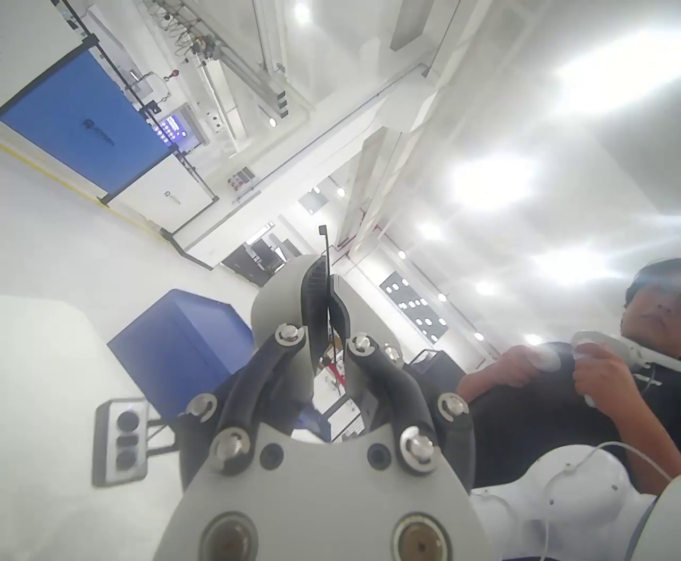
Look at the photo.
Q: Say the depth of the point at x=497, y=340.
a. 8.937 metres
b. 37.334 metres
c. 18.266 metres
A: a.
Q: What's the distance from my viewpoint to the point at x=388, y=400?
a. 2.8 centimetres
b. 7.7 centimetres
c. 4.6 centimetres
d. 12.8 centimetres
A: b.
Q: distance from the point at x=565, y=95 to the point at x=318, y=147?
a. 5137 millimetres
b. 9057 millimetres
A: a.
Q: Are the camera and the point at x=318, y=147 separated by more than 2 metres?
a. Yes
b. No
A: a.
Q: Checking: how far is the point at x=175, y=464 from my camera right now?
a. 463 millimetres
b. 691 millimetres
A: a.
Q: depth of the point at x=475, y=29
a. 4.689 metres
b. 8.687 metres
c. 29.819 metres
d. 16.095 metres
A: a.
